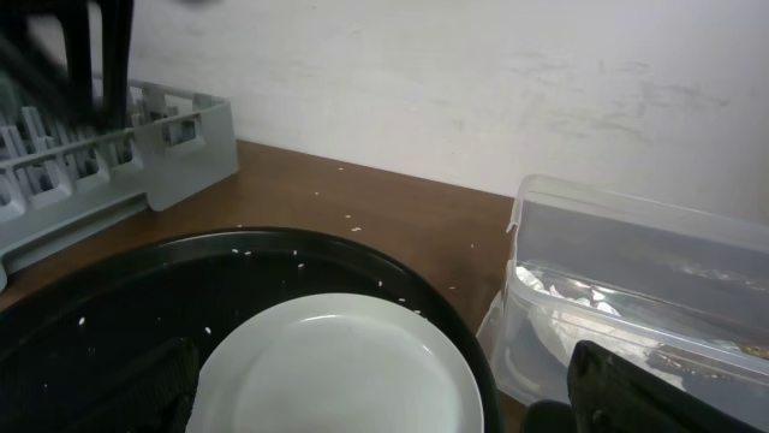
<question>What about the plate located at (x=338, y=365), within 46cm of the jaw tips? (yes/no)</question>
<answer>yes</answer>
